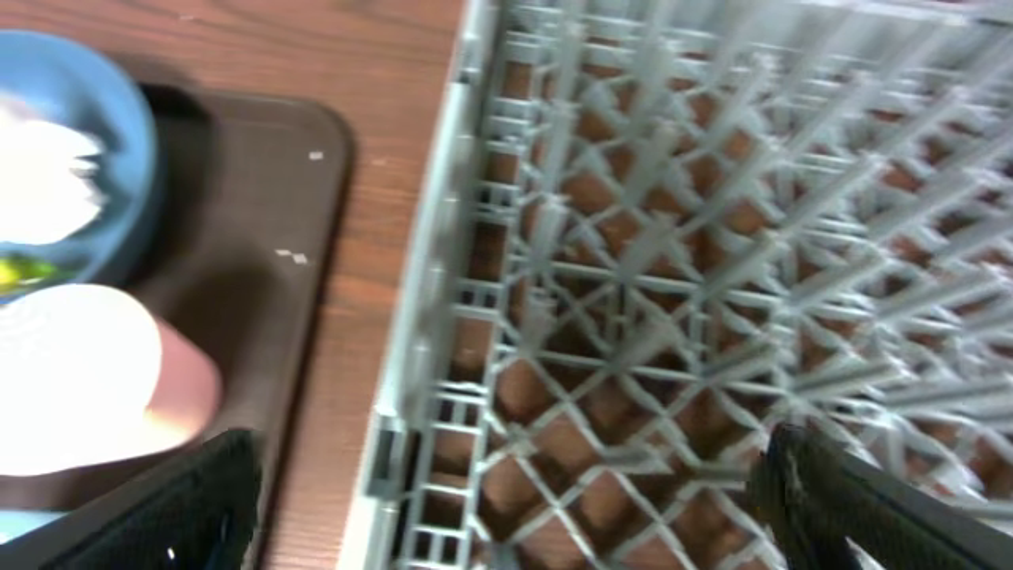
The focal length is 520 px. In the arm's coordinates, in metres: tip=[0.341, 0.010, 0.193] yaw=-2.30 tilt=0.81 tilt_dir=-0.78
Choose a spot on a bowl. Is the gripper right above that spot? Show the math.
Bowl: at (57, 76)
Going straight down, the gripper lands at: (485, 484)
Gap right in the image: about -0.271 m
Gap up in the image: about 0.234 m
Image right, in the arm's axes = (cos(yaw), sin(yaw)) = (cos(-2.30), sin(-2.30)) = (-0.666, -0.746)
Image up, in the arm's axes = (-sin(yaw), cos(yaw)) = (0.746, -0.666)
Move = gap right * image right + gap up * image up = -0.271 * (-0.666, -0.746) + 0.234 * (0.746, -0.666) = (0.355, 0.046) m
Goal = tip + move = (0.341, 0.010) + (0.355, 0.046) = (0.696, 0.056) m
Distance to move = sqrt(0.355^2 + 0.046^2) = 0.358 m
Lined up (within 0.02 m)? 0.358 >= 0.02, so no
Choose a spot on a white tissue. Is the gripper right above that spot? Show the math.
White tissue: at (51, 198)
Going straight down, the gripper lands at: (485, 484)
Gap right in the image: about -0.249 m
Gap up in the image: about 0.149 m
Image right, in the arm's axes = (cos(yaw), sin(yaw)) = (cos(-2.30), sin(-2.30)) = (-0.666, -0.746)
Image up, in the arm's axes = (-sin(yaw), cos(yaw)) = (0.746, -0.666)
Move = gap right * image right + gap up * image up = -0.249 * (-0.666, -0.746) + 0.149 * (0.746, -0.666) = (0.277, 0.087) m
Goal = tip + move = (0.341, 0.010) + (0.277, 0.087) = (0.618, 0.097) m
Distance to move = sqrt(0.277^2 + 0.087^2) = 0.290 m
Lined up (within 0.02 m)? 0.290 >= 0.02, so no
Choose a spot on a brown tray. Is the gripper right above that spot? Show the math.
Brown tray: at (255, 149)
Going straight down, the gripper lands at: (485, 484)
Gap right in the image: about -0.158 m
Gap up in the image: about 0.208 m
Image right, in the arm's axes = (cos(yaw), sin(yaw)) = (cos(-2.30), sin(-2.30)) = (-0.666, -0.746)
Image up, in the arm's axes = (-sin(yaw), cos(yaw)) = (0.746, -0.666)
Move = gap right * image right + gap up * image up = -0.158 * (-0.666, -0.746) + 0.208 * (0.746, -0.666) = (0.260, -0.021) m
Goal = tip + move = (0.341, 0.010) + (0.260, -0.021) = (0.601, -0.011) m
Distance to move = sqrt(0.260^2 + (-0.021)^2) = 0.261 m
Lined up (within 0.02 m)? 0.261 >= 0.02, so no
